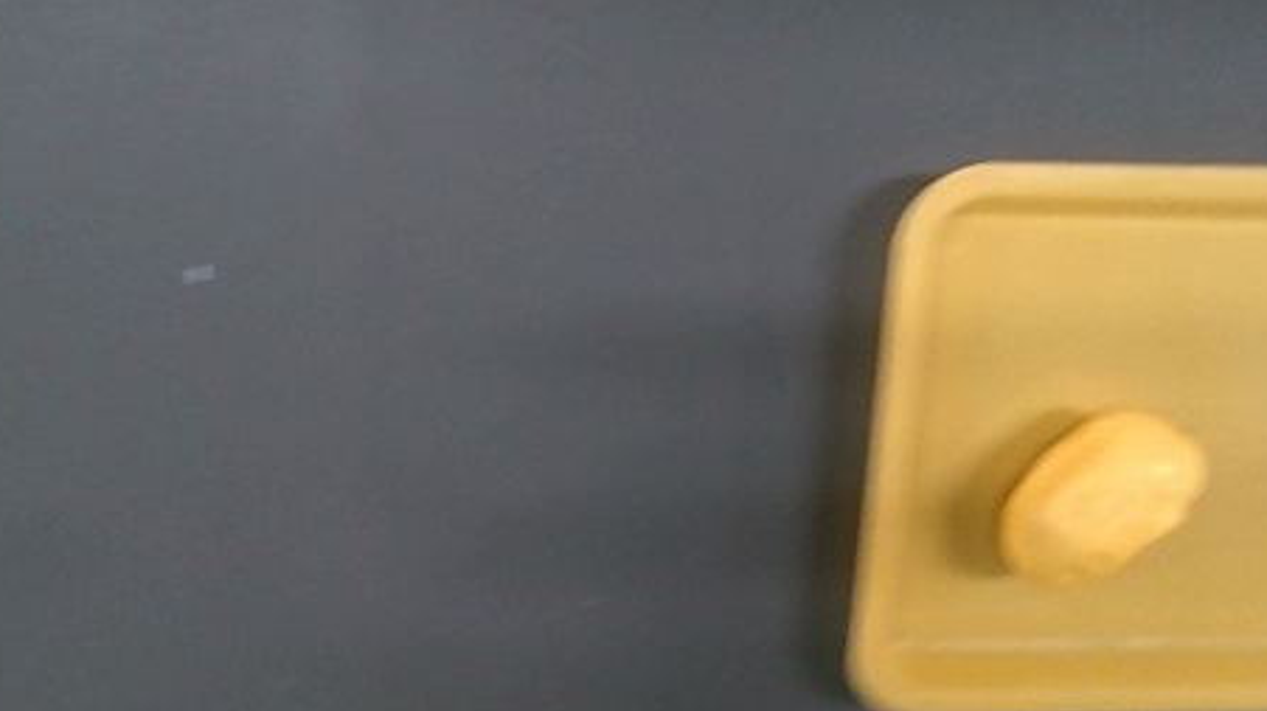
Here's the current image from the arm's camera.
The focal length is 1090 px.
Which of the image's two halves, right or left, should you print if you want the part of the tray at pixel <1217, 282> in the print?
right
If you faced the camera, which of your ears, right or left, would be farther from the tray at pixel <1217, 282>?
right
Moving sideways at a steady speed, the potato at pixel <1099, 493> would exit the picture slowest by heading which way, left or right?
left
